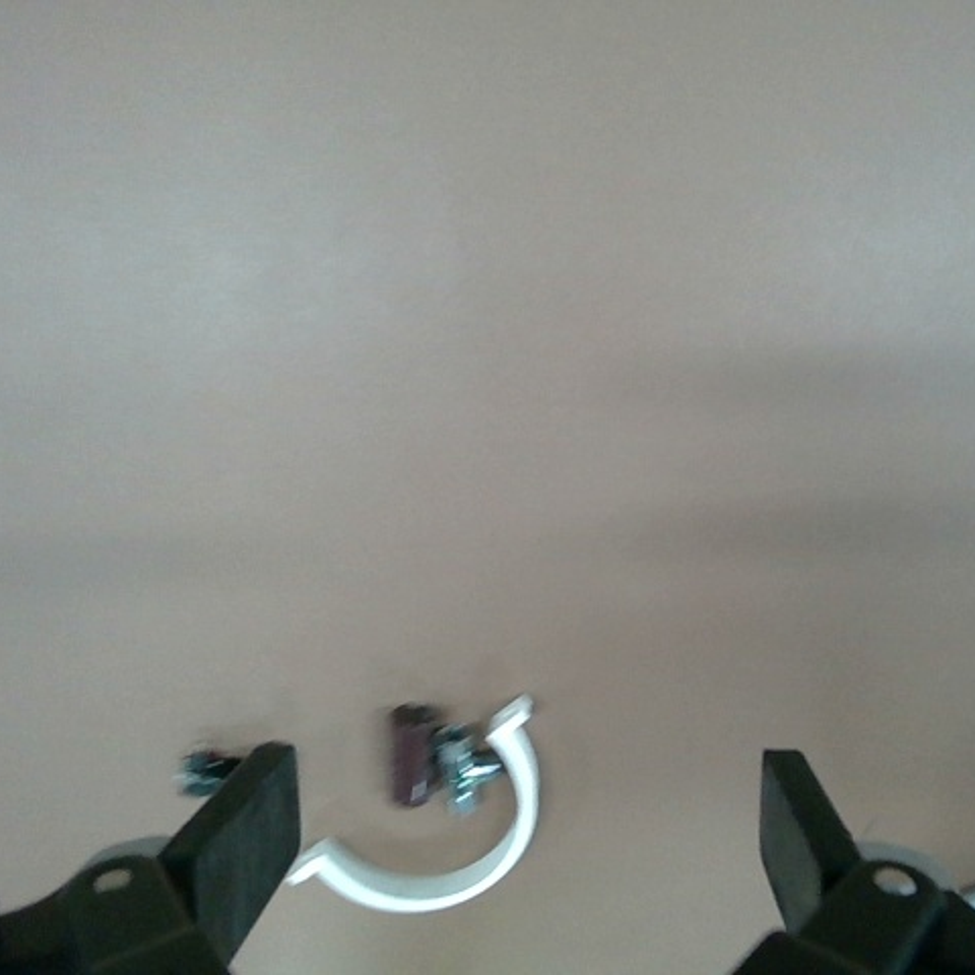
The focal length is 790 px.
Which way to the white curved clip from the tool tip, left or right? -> Left
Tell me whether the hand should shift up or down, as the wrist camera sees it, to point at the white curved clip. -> Down
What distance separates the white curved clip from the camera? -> 53.5 cm
